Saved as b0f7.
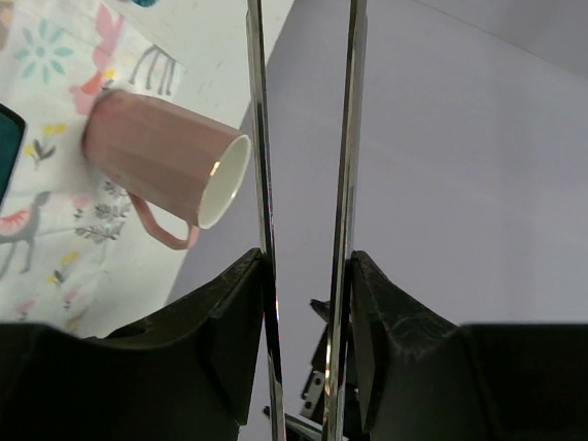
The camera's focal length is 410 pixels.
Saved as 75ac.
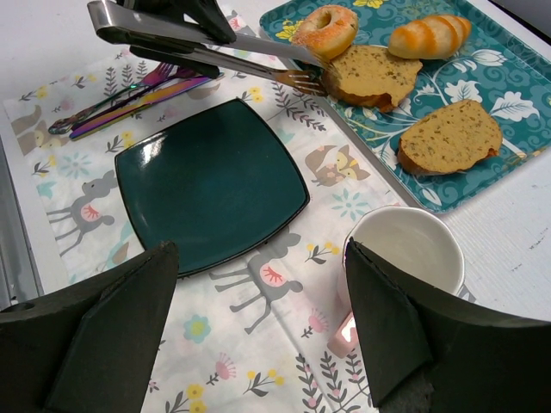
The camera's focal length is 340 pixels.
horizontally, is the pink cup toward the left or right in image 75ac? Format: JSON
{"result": "right"}
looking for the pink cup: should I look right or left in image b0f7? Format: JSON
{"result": "left"}
